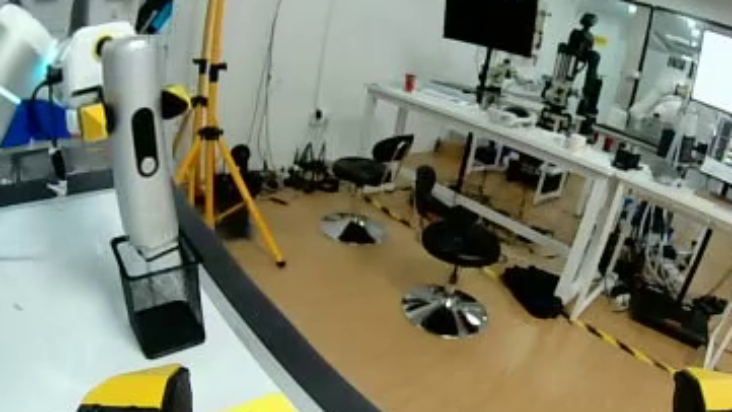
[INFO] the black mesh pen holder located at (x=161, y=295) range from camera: 32cm.
